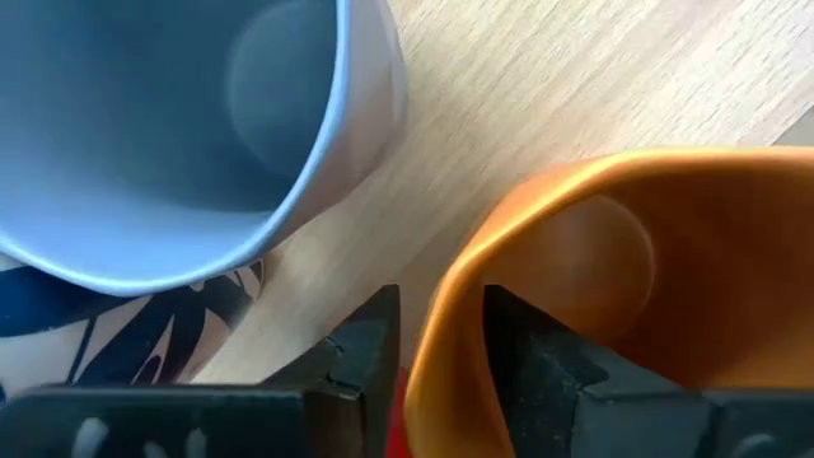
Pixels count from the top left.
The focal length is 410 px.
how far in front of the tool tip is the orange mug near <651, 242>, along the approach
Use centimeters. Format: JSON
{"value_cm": 3.6}

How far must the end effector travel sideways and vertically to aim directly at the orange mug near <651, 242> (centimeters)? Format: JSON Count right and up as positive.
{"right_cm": 7.4, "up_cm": 0.4}

